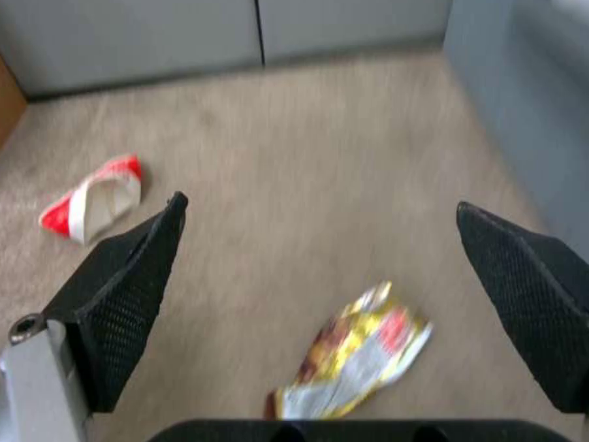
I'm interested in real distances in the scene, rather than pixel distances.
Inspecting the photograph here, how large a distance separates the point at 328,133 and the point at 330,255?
0.18 metres

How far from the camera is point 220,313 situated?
373 mm

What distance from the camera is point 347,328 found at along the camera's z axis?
317 mm

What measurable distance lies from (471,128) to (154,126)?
536 mm

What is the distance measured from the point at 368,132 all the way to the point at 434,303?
23.5 cm

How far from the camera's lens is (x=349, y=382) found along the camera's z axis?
297 millimetres

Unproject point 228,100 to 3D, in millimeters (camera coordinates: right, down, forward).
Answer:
(-124, -170, 593)

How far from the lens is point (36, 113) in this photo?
2.155 ft

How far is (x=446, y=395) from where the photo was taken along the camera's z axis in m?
0.30

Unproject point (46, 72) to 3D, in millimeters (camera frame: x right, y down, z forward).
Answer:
(-525, -236, 666)

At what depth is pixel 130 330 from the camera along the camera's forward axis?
89 millimetres

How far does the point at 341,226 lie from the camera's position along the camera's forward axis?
41.3cm

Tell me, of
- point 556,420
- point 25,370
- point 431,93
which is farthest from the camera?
point 431,93

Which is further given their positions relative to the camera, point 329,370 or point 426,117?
point 426,117

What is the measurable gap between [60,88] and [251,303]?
24.81 inches

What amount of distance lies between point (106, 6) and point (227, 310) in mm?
536

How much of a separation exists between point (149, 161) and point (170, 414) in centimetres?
32.6

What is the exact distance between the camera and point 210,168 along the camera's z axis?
50.3 centimetres

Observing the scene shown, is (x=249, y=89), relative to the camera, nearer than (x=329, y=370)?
No

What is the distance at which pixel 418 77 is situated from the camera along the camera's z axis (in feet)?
1.81

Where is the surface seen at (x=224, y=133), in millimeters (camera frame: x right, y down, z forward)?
(-119, -113, 544)

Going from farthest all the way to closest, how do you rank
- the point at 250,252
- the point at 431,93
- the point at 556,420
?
the point at 431,93 → the point at 250,252 → the point at 556,420
